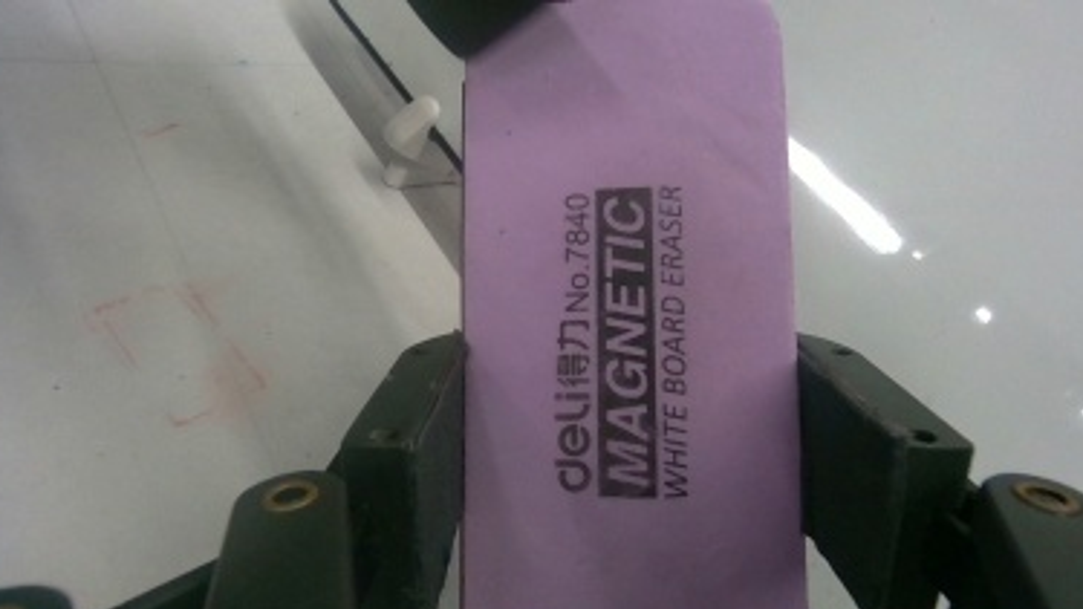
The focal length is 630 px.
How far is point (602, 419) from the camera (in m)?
0.082
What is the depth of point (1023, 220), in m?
0.151
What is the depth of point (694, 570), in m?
0.079
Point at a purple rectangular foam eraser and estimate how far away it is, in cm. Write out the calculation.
Location: (633, 596)
Edge pixels: (469, 346), (792, 346)
Apparent size = 792 - 469 = 323 px
Actual size ≈ 4.3 cm
Depth = focal length · actual size / apparent size = 630 · 4.3 / 323 = 8.4 cm
